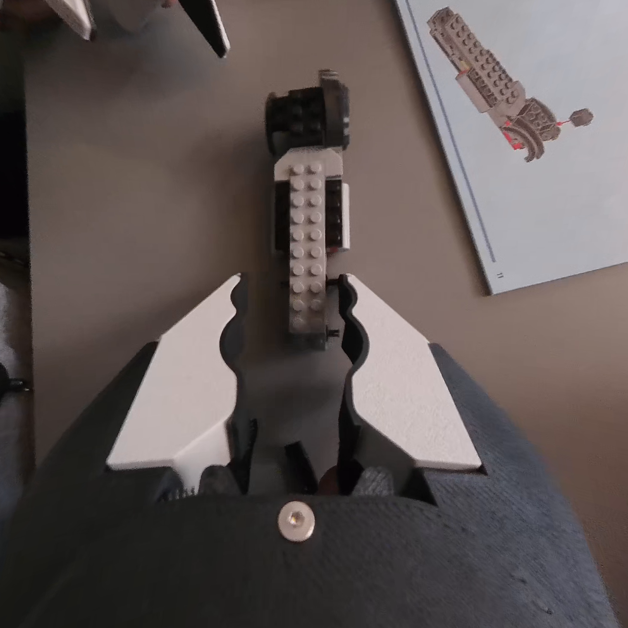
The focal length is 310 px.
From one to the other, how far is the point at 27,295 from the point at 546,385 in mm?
294

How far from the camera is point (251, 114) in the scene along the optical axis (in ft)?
0.548

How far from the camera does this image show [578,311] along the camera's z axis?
0.476 ft

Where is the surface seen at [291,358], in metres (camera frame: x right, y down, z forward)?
(-0.012, 0.022, 0.155)

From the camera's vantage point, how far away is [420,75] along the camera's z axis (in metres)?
0.158

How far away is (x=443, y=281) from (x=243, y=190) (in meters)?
0.113

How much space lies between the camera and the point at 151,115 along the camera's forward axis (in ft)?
0.567

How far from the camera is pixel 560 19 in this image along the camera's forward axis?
0.154 meters

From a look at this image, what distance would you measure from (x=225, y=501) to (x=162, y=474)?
0.016m

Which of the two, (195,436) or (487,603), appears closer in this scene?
(487,603)

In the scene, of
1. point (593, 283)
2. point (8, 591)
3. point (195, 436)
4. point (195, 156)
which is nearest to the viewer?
point (8, 591)

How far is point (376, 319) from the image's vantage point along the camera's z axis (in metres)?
0.107

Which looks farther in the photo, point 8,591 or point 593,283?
point 593,283

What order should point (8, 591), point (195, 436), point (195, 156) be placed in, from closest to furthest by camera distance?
point (8, 591), point (195, 436), point (195, 156)

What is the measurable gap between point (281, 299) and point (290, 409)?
0.055 m

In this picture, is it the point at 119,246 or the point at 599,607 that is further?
the point at 119,246

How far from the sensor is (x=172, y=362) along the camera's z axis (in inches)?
3.29

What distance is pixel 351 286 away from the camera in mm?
124

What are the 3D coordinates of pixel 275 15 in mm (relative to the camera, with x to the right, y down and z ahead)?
(-23, -168, 170)

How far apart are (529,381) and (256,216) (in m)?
0.151

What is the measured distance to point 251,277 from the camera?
0.526 feet

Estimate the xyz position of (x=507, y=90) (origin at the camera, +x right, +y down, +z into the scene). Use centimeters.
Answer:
(9.2, -10.8, 15.4)

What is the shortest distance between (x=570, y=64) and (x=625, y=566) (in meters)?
0.220
